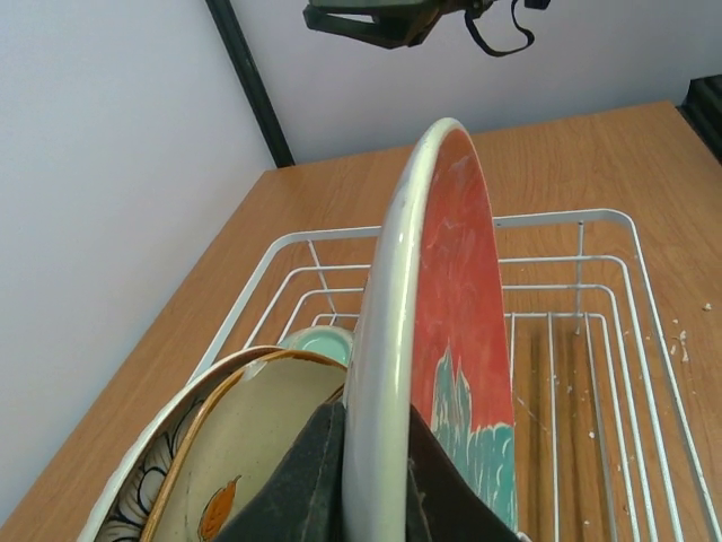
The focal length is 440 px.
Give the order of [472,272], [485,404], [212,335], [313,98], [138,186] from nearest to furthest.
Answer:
1. [472,272]
2. [485,404]
3. [212,335]
4. [138,186]
5. [313,98]

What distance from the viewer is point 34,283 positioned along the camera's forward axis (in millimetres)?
463

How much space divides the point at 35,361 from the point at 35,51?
1.105ft

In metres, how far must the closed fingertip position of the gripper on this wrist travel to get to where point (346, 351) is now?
0.240

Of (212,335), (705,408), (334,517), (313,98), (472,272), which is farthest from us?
(313,98)

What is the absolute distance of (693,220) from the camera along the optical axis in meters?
0.454

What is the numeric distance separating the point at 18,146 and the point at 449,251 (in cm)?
50.0

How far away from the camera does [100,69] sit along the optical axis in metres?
0.552

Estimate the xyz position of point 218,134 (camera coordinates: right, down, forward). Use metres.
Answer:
(-0.240, -0.237, 0.759)

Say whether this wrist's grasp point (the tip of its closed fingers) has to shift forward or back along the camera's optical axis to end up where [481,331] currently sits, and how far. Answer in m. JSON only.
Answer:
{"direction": "forward", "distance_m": 0.112}

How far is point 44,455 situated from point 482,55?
815 mm

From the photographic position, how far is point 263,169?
88.5cm

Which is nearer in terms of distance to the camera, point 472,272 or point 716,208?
point 472,272

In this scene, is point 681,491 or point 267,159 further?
point 267,159

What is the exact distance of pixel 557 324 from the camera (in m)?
0.407

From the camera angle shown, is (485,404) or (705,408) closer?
(485,404)

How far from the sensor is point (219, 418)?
0.187 meters

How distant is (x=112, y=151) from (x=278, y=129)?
39.1 cm

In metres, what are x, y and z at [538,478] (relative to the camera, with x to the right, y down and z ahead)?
(0.129, 0.146, 0.310)

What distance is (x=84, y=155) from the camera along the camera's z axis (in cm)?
52.5

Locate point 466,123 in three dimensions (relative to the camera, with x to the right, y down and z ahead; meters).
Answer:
(0.199, -0.271, 0.802)

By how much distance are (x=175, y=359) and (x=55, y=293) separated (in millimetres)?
148

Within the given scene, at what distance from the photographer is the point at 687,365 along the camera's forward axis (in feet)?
1.117

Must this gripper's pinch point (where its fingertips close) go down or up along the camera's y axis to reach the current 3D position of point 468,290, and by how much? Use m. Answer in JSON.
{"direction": "up", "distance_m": 0.027}

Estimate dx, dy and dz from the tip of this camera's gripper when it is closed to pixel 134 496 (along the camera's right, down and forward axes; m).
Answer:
(-0.081, 0.045, 0.061)

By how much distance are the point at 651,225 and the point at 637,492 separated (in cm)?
29.8

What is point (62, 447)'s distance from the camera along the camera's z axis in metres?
0.467
